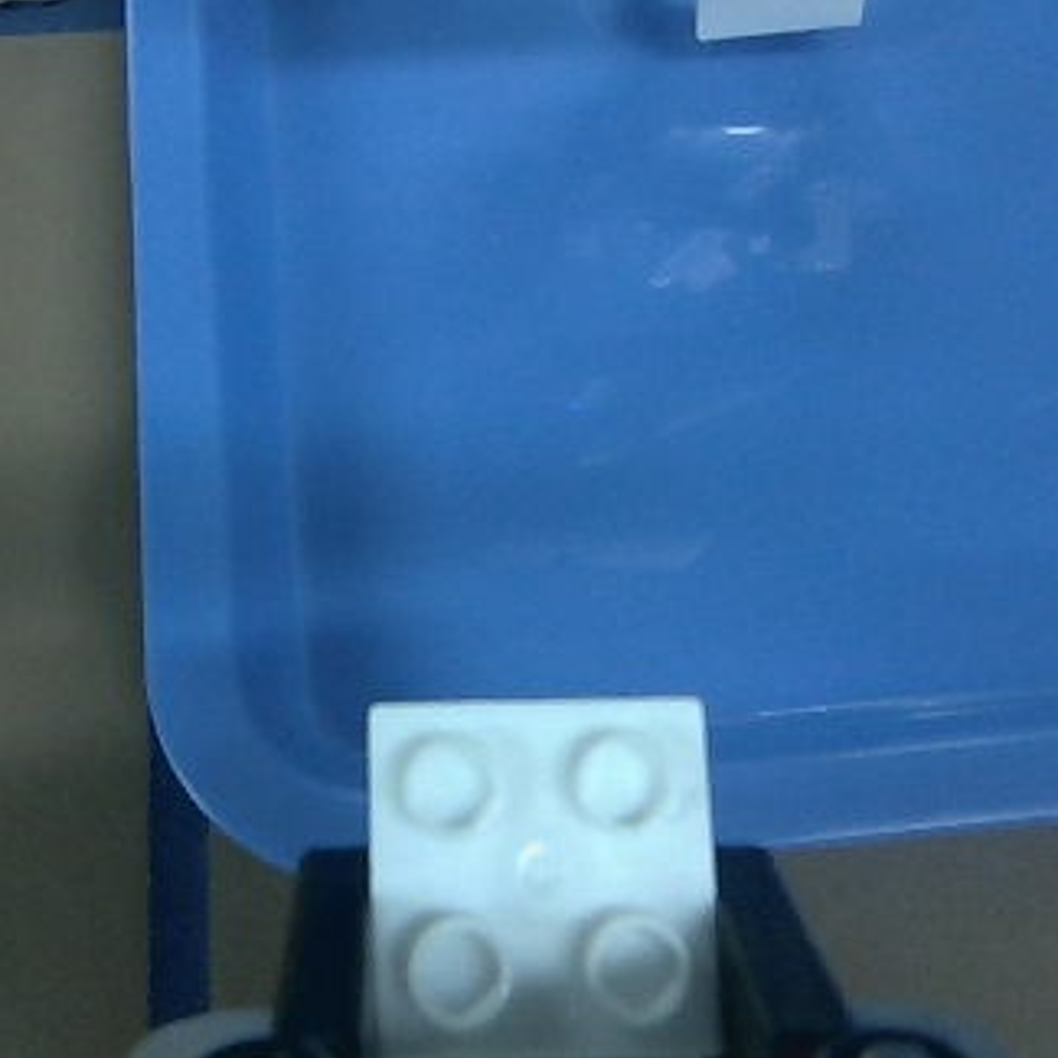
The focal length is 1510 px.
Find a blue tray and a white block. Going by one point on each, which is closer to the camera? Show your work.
Blue tray: at (942, 390), depth ≈ 29.0 cm
White block: at (543, 831), depth ≈ 13.1 cm
Depths: 13.1 < 29.0
Closer to the camera: white block
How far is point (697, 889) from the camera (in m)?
0.132
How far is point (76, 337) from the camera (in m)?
0.295
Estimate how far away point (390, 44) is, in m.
0.321
